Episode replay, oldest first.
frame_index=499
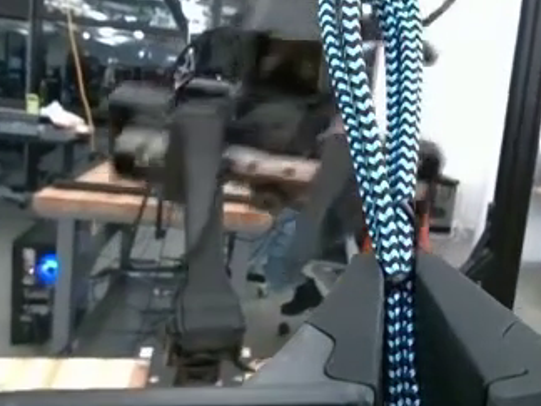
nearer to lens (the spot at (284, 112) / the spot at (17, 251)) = the spot at (284, 112)
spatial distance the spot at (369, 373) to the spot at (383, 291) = 0.026 meters
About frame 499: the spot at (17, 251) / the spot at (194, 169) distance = 2.444 meters
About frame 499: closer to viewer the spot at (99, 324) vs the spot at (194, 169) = the spot at (194, 169)
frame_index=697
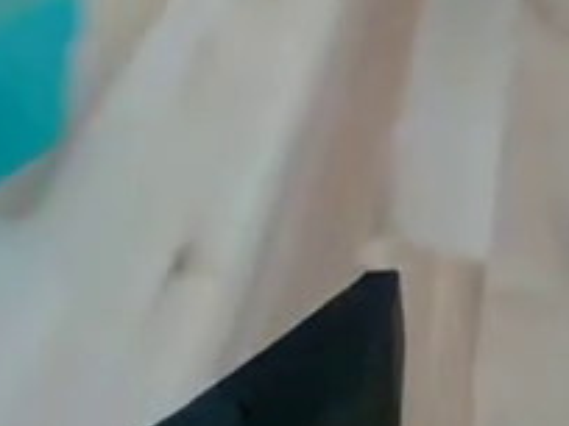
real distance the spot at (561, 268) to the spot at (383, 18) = 0.158 meters
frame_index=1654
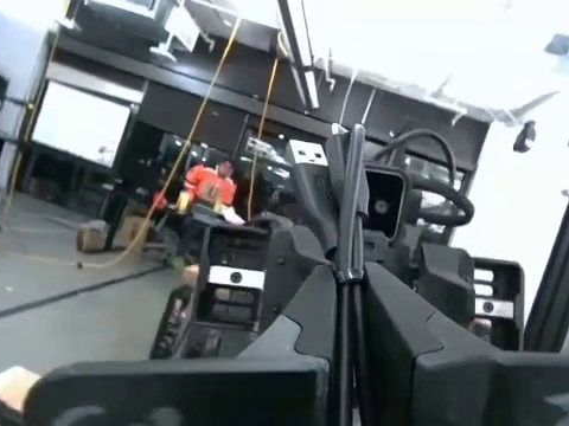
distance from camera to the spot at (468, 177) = 4.274 meters
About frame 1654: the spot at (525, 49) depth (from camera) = 3.144 meters
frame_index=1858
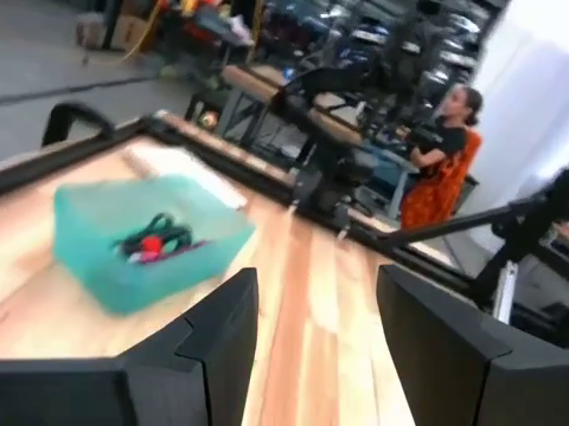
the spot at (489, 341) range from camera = 0.063 meters
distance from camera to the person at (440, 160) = 2.281 meters
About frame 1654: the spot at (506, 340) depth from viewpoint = 0.211 meters
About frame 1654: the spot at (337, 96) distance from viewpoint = 4.465 meters
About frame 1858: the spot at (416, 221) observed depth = 2.423 meters
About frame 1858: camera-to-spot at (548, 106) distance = 3.997 meters
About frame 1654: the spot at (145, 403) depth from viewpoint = 0.037 meters
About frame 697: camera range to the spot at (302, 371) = 0.078 meters
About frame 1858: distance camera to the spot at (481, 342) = 0.062 meters
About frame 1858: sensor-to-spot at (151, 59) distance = 4.439 meters
